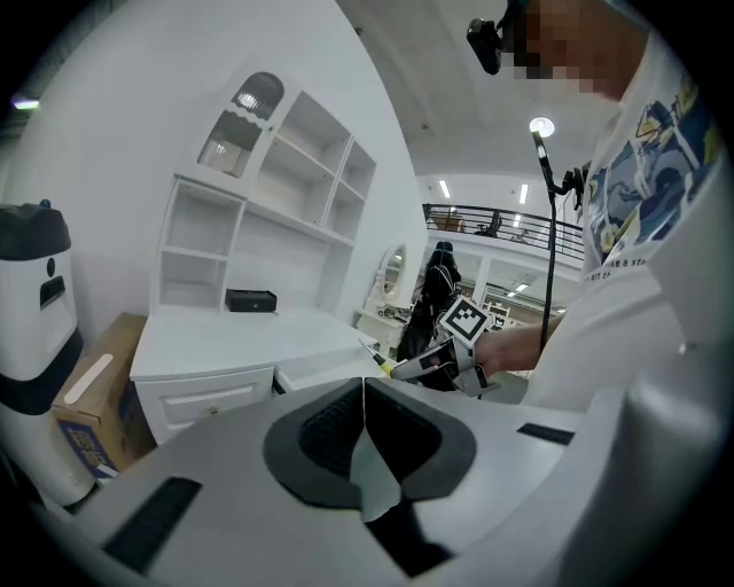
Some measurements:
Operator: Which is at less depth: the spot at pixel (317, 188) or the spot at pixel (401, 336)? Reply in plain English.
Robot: The spot at pixel (317, 188) is nearer the lens.
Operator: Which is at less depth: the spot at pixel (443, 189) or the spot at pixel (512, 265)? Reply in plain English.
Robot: The spot at pixel (512, 265) is nearer the lens.
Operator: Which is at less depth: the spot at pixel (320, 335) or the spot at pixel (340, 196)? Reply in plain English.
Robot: The spot at pixel (320, 335) is nearer the lens.
